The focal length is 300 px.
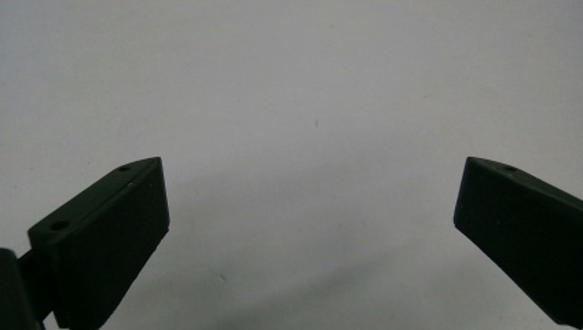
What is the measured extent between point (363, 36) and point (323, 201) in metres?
0.121

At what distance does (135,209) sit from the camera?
7.6 centimetres

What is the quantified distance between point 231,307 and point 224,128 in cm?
8.8

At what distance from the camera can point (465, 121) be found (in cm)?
17.4

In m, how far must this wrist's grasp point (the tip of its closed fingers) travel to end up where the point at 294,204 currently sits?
0.037

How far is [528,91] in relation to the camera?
0.183 m

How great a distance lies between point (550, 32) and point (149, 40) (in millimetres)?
280

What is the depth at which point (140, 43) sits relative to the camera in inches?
7.38

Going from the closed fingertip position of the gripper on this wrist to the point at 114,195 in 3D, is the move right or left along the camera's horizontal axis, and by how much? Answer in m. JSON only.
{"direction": "left", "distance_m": 0.051}

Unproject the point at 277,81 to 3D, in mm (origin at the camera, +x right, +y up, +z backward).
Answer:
(-9, 50, -178)

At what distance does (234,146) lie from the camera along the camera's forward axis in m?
0.156

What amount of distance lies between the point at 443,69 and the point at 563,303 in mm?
156

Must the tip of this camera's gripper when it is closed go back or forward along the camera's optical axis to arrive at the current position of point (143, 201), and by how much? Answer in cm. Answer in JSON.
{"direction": "back", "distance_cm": 3.2}

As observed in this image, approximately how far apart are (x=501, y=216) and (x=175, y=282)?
0.119m

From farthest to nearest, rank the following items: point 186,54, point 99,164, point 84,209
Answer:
point 186,54 → point 99,164 → point 84,209

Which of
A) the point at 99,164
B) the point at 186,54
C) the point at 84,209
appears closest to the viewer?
the point at 84,209

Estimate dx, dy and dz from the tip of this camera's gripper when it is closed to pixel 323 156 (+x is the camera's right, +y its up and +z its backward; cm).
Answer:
(0.7, 0.7, -4.6)

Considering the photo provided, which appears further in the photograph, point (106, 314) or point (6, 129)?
point (6, 129)

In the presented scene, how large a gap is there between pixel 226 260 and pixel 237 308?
0.065 feet

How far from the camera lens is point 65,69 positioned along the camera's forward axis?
173mm

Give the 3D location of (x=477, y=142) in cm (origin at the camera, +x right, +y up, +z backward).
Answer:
(10.5, 1.3, -16.8)

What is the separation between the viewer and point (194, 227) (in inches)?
5.32

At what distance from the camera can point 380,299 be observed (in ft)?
0.413

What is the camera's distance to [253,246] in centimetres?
13.3

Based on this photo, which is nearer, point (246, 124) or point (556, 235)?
point (556, 235)

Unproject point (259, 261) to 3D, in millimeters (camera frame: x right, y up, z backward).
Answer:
(-14, -42, -129)
